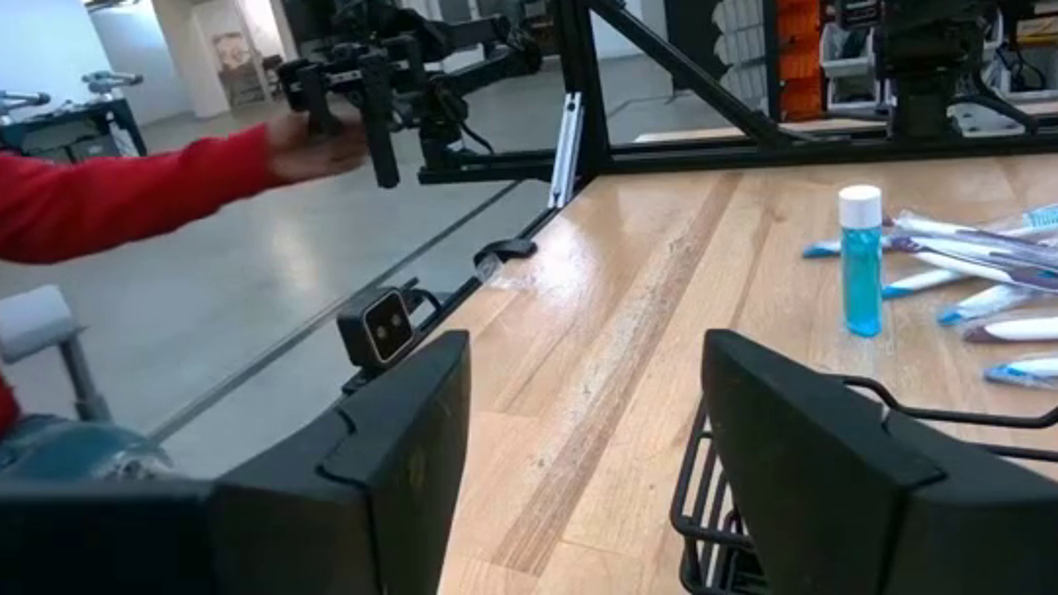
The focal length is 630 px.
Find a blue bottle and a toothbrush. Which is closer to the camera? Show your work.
Blue bottle: pixel (859, 196), depth: about 36.5 cm
Toothbrush: pixel (1055, 216), depth: about 45.4 cm
Depths: 36.5 < 45.4
Answer: blue bottle
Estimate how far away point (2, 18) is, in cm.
432.8
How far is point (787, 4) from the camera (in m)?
2.451
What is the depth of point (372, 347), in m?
0.450
